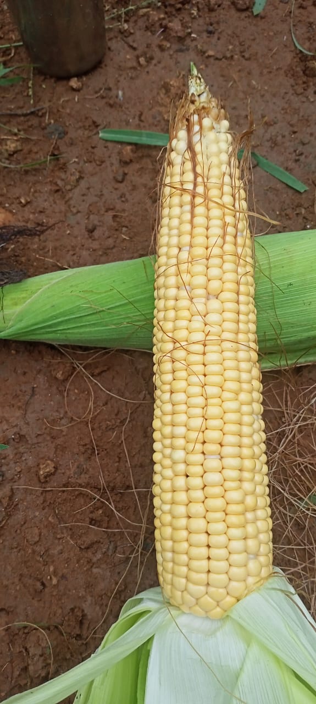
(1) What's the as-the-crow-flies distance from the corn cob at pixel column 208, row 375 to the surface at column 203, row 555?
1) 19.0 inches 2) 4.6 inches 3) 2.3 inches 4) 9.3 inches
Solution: 3)
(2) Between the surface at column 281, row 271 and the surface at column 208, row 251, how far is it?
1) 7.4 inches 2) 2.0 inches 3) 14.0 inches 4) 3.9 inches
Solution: 2)
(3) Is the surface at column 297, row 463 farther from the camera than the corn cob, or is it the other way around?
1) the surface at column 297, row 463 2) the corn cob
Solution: 1)
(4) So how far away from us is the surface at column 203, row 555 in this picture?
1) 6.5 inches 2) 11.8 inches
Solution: 1)
